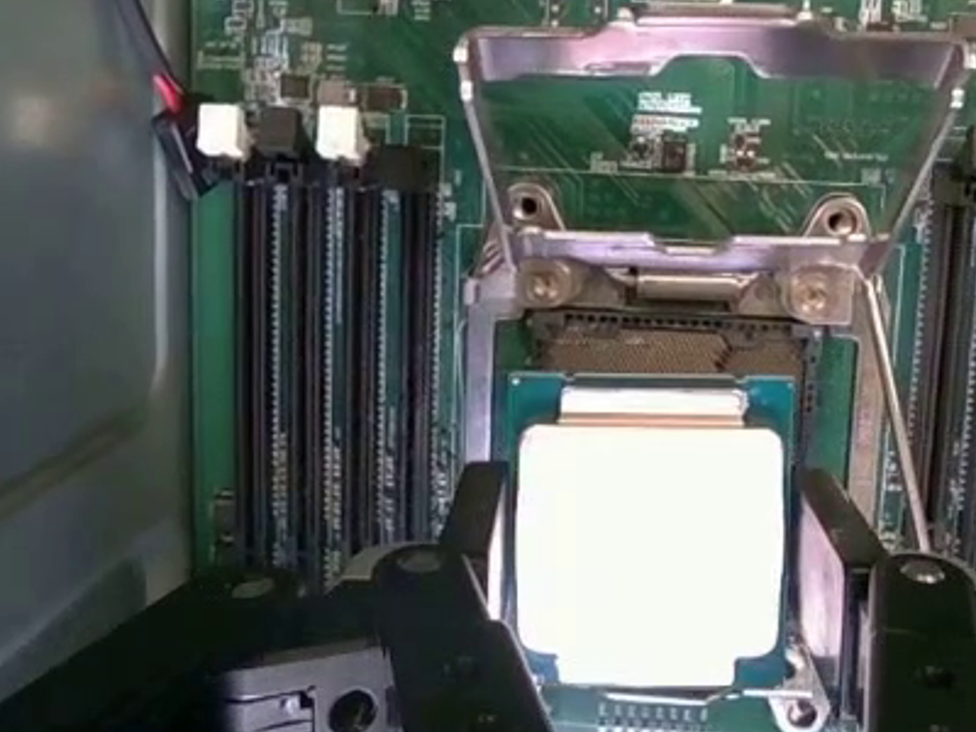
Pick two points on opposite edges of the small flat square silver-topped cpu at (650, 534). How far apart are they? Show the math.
True size ≈ 3.8 cm
Edges: (650, 428), (650, 686)
Apparent size = 686 − 428 = 258 px
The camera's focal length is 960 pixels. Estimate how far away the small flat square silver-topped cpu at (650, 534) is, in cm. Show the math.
Depth = focal length × true size / apparent size = 960 × 3.8 / 258 = 14.1 cm
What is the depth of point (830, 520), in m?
0.13
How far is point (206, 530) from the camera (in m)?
0.19
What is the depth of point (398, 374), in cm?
17.9
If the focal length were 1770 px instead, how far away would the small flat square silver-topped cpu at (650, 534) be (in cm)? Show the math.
Depth = focal length × true size / apparent size = 1770 × 3.8 / 258 = 26.1 cm
